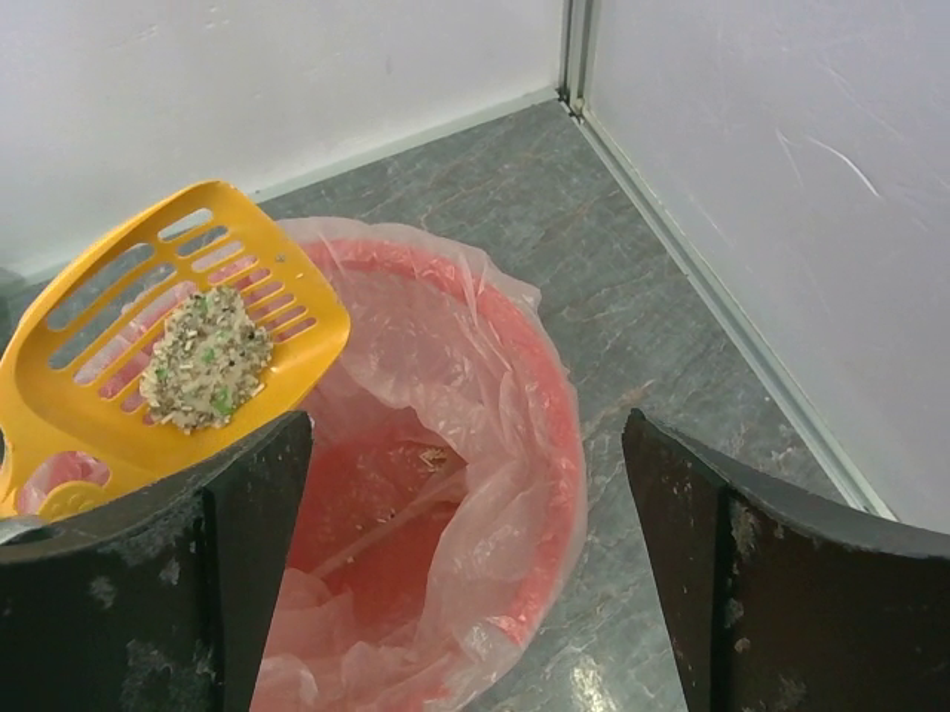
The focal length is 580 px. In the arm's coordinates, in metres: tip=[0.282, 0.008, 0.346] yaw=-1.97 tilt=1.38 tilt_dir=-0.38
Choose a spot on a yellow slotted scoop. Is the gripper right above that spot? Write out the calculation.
Yellow slotted scoop: pixel (70, 399)
Going straight down, the gripper lands at: (496, 527)
Gap right in the picture ≈ -0.143 m
Gap up in the picture ≈ 0.031 m
Picture right, in the arm's axes = (cos(yaw), sin(yaw)) = (cos(-1.97), sin(-1.97)) = (-0.389, -0.921)
Picture up, in the arm's axes = (-sin(yaw), cos(yaw)) = (0.921, -0.389)
Move = gap right × picture right + gap up × picture up = -0.143 × (-0.389, -0.921) + 0.031 × (0.921, -0.389) = (0.084, 0.120) m
Target = tip + move = (0.282, 0.008) + (0.084, 0.120) = (0.366, 0.128) m
Length of the move = √(0.084² + 0.120²) = 0.146 m
Lined up (within 0.02 m)? 0.146 ≥ 0.02, so no
